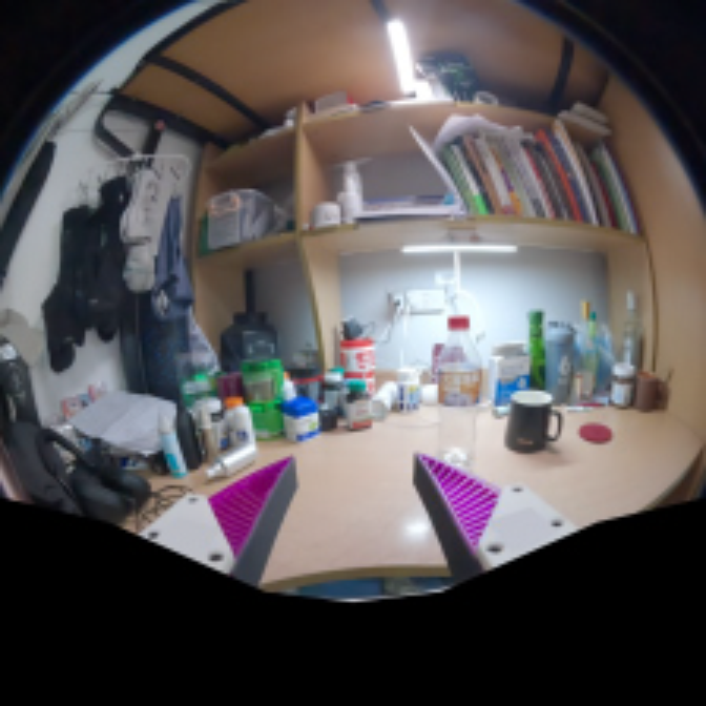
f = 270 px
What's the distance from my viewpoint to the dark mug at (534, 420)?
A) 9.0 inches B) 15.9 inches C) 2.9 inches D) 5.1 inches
B)
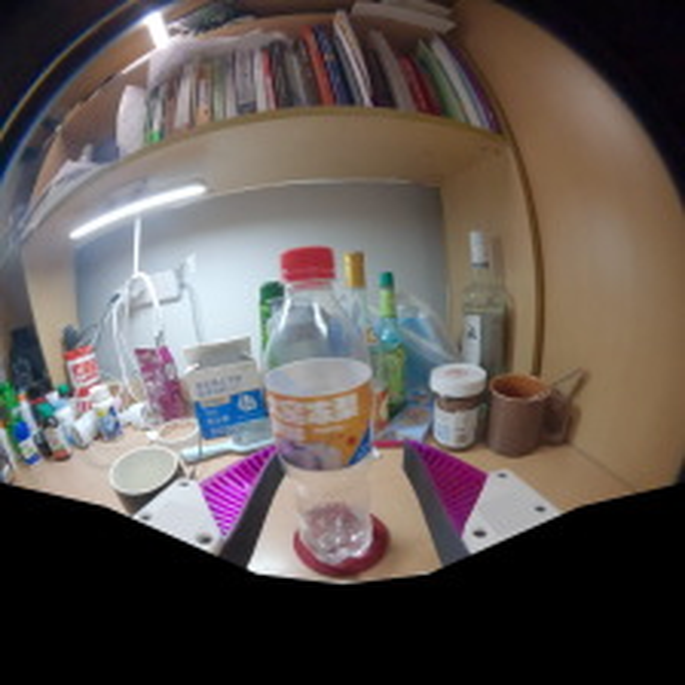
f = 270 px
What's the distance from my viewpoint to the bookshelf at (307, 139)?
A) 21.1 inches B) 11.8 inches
B)
